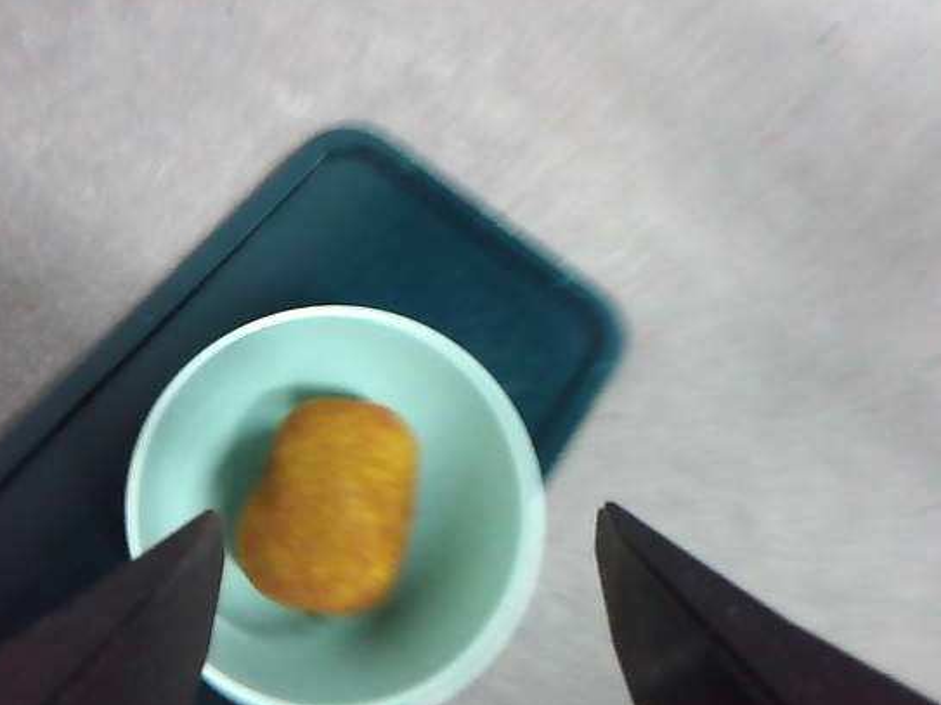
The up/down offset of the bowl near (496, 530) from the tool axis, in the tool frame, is 7.7 cm down.
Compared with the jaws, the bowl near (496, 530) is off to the right.
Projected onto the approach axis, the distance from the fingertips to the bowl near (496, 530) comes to 11.3 cm.
